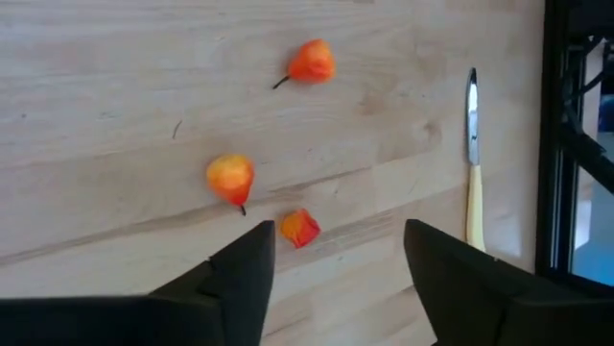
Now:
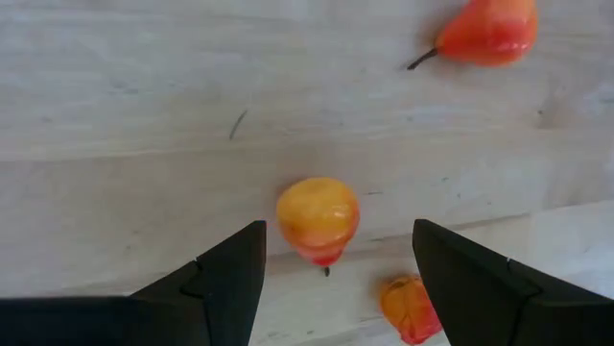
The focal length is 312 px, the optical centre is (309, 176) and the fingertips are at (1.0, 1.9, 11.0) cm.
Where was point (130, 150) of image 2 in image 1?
[113, 150]
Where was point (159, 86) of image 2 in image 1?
[128, 112]
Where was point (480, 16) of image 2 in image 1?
[305, 56]
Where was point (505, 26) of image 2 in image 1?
[317, 60]
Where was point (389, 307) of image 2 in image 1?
[285, 228]
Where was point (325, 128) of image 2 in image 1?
[229, 126]
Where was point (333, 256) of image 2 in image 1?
[242, 195]
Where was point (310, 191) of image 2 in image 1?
[223, 160]
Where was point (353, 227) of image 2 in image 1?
[251, 176]
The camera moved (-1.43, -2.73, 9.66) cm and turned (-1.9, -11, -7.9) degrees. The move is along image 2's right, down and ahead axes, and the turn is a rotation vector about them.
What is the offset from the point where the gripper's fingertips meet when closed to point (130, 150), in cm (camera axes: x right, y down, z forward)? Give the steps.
Same point in image 1: (113, 150)
Lens distortion: small
Corrected for the turn = (113, 150) rotated by (1.9, 11, 7.9) degrees = (193, 122)
Disparity in x = 193 - 130 = 63 px
Pixels from centre = 193 - 309 = -116 px
Depth = (focal length · move right - pixels from centre · move ahead) / disparity = (312 · (-1.43) - (-116) · 9.66) / 63 = (-446.16 - (-1120.56)) / 63 = 674.4 / 63 = 10.7 cm
Right of the camera = (x - centre x) · depth / focal length = (130 - 309) · 10.7 / 312 = -6.1 cm
Down from the camera = (y - centre y) · depth / focal length = (150 - 176) · 10.7 / 312 = -0.9 cm
From the fingertips = (right, down, depth) - fingertips = (-6.1, -0.9, 10.7) - (1.0, 1.9, 11.0) = (-7.1, -2.8, -0.3) cm
Is that point where the fingertips would close? no
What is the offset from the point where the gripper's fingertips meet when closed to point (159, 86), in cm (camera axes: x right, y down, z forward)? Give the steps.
Same point in image 1: (128, 112)
Lens distortion: small
Corrected for the turn = (128, 112) rotated by (1.9, 11, 7.9) degrees = (210, 88)
Disparity in x = 210 - 159 = 51 px
Pixels from centre = 210 - 309 = -99 px
Depth = (focal length · move right - pixels from centre · move ahead) / disparity = (312 · (-1.43) - (-99) · 9.66) / 51 = (-446.16 - (-956.34)) / 51 = 510.18 / 51 = 10.0 cm
Right of the camera = (x - centre x) · depth / focal length = (159 - 309) · 10.0 / 312 = -4.8 cm
Down from the camera = (y - centre y) · depth / focal length = (86 - 176) · 10.0 / 312 = -2.9 cm
From the fingertips = (right, down, depth) - fingertips = (-4.8, -2.9, 10.0) - (1.0, 1.9, 11.0) = (-5.8, -4.8, -1.0) cm
Is that point where the fingertips would close? no
